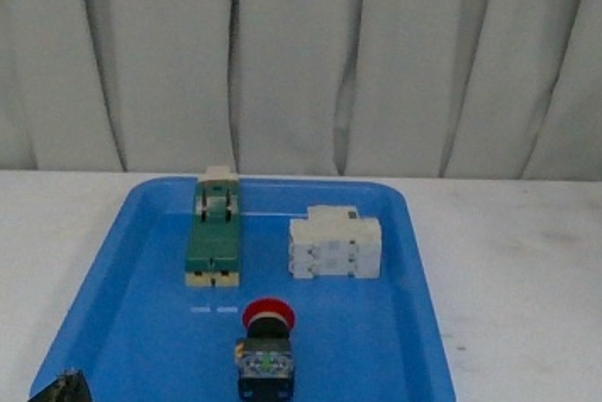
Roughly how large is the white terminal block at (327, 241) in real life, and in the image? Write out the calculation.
True span ≈ 7.5 cm
Edges: (290, 241), (380, 241)
Span in the image = 380 - 290 = 90 px
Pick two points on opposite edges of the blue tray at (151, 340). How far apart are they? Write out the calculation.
True span ≈ 26.3 cm
Edges: (76, 302), (433, 313)
Span in the image = √((433 - 76)² + (313 - 302)²) = 357 px
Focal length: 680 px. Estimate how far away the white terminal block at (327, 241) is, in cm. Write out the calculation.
Distance = focal length × true span / span in the image = 680 × 7.5 / 90 = 56.7 cm
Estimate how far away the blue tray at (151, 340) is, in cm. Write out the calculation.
Distance = focal length × true span / span in the image = 680 × 26.3 / 357 = 50.1 cm
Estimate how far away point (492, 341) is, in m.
0.524
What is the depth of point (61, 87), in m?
0.685
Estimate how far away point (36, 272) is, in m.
0.590
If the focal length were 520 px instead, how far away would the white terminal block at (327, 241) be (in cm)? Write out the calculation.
Distance = focal length × true span / span in the image = 520 × 7.5 / 90 = 43.3 cm
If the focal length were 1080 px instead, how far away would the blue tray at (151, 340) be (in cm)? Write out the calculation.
Distance = focal length × true span / span in the image = 1080 × 26.3 / 357 = 79.6 cm
